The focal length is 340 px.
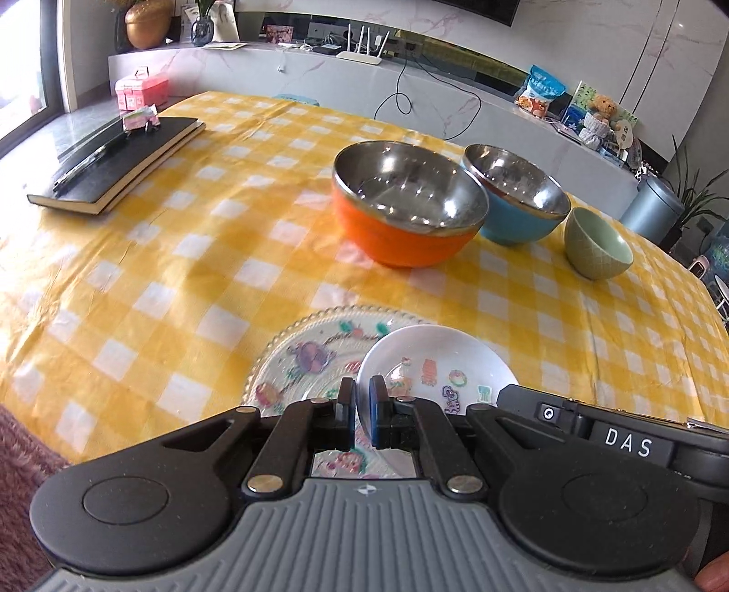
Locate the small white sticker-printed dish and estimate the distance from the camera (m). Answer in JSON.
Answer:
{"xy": [438, 360], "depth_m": 0.182}

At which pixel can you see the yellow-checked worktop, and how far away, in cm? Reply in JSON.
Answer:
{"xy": [182, 273], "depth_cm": 23.1}

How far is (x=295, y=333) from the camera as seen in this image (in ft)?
0.660

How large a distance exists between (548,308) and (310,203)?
0.250m

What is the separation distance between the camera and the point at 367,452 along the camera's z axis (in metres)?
0.157

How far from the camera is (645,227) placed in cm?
115.4

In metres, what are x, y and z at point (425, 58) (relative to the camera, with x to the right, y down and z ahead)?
(0.295, -1.195, 1.319)

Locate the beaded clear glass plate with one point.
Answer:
[292,346]

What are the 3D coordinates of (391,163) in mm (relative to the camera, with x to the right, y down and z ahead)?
(23, -123, 278)

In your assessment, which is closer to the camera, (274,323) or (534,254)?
(274,323)

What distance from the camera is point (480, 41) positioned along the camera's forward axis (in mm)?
1174

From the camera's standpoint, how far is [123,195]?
10.61 inches

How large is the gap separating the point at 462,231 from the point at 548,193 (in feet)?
0.620

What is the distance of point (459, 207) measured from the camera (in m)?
0.273

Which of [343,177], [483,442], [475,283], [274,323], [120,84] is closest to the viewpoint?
[483,442]

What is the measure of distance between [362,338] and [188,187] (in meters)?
0.242

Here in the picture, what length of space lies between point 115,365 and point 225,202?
0.590ft

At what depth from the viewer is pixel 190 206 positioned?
281mm

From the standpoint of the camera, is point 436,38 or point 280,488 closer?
point 280,488

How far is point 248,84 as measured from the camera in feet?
4.378
